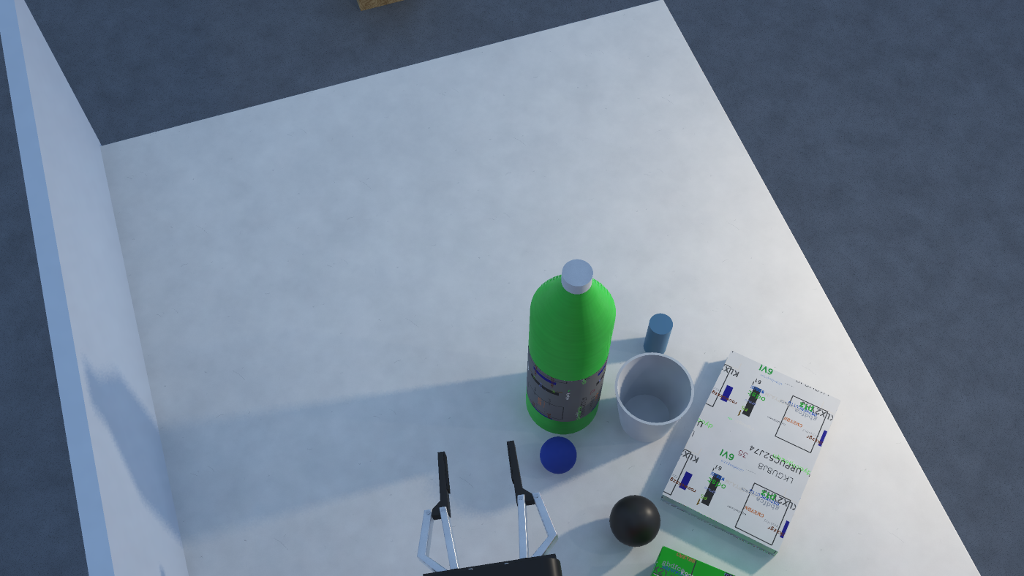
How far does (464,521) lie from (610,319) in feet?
1.034

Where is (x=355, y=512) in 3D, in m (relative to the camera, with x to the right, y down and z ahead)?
(-0.179, 0.257, 1.265)

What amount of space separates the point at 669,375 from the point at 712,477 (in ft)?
0.415

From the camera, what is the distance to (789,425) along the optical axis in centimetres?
129.9

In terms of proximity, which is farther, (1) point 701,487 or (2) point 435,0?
(2) point 435,0

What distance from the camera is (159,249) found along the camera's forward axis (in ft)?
4.699

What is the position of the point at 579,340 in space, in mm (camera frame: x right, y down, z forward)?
(68, 53, 1104)

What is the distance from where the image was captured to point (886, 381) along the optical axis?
2251mm

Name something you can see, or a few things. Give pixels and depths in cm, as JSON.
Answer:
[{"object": "bottle", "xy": [568, 349], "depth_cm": 110.9}]

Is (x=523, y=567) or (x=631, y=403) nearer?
(x=523, y=567)

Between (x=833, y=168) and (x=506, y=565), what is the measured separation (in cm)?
173.7

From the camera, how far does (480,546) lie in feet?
4.091

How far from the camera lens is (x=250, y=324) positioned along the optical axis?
1.381m

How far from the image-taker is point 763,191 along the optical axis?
1.483m

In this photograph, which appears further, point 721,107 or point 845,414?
point 721,107

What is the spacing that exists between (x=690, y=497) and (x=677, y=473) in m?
0.031

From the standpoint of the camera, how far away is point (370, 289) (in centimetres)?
140.6

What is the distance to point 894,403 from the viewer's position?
2.227m
